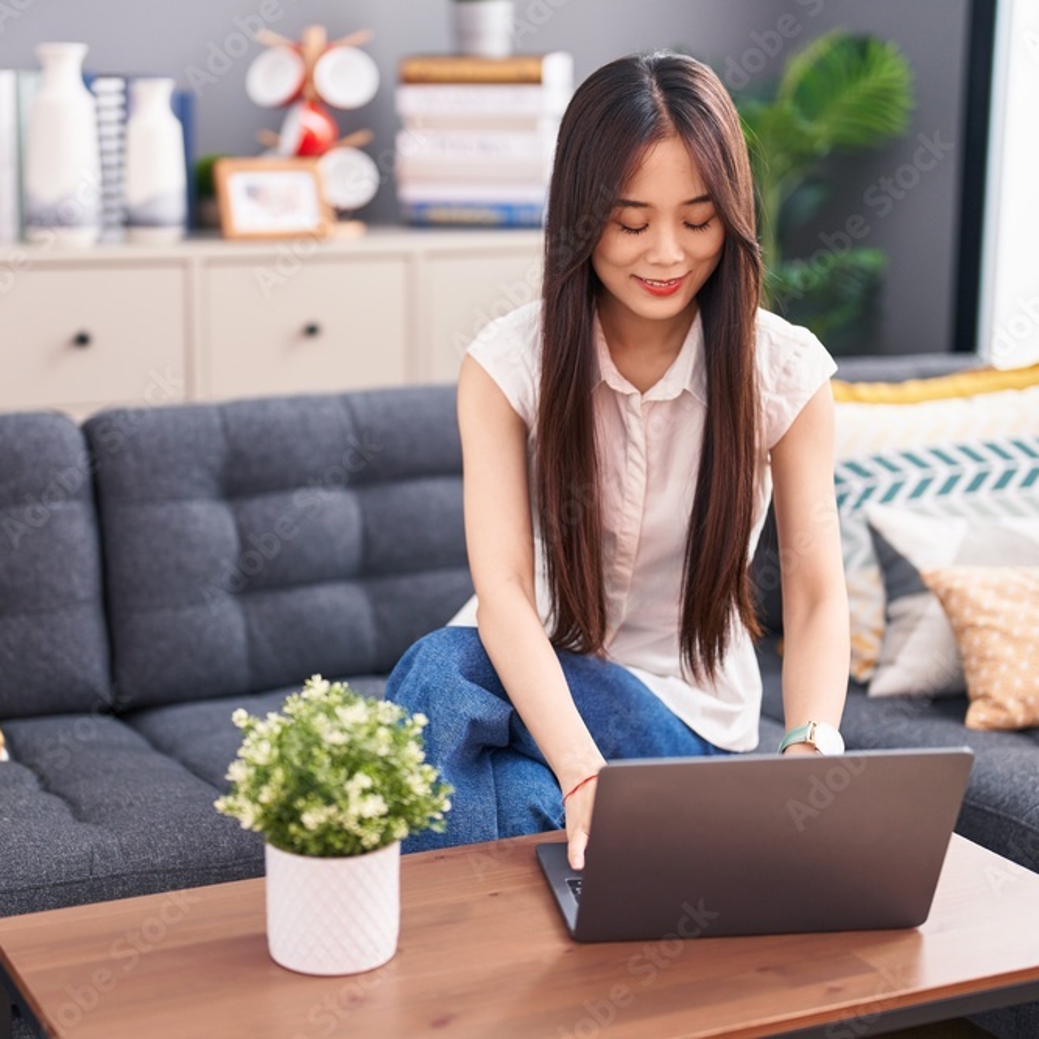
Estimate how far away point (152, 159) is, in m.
3.311
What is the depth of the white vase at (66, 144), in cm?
319.9
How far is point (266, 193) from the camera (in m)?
3.457
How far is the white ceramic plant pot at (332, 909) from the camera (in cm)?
132.3
